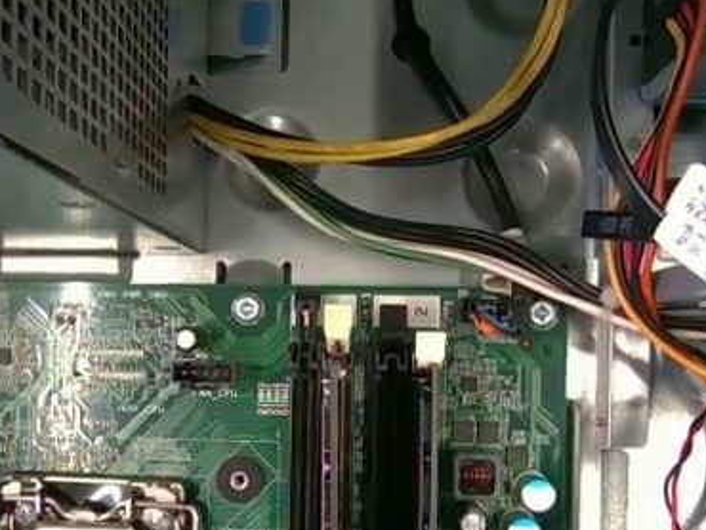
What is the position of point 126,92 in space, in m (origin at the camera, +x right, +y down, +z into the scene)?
(-0.041, -0.031, 0.138)

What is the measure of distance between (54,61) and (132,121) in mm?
36

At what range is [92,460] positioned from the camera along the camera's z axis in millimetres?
186

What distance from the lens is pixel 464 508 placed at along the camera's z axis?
6.99 inches

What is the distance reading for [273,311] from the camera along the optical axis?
0.19m

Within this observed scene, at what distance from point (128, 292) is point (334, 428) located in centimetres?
6.4

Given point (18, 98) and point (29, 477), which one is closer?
point (18, 98)

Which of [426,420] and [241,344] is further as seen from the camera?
[241,344]

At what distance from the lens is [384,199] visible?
197 mm

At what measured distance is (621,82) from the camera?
0.20 metres

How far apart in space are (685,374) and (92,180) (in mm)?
153

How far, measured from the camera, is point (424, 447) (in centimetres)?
16.5

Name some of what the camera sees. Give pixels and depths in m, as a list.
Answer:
- thin dark memory stick [338, 447]: 0.172 m
- ram [329, 483]: 0.169 m

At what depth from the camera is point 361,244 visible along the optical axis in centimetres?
19.1

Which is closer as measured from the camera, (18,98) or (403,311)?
(18,98)

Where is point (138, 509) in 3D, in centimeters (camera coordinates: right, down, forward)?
(-5.4, 6.2, 18.3)

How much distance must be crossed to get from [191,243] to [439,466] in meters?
0.08

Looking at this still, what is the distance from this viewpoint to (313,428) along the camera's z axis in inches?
6.88
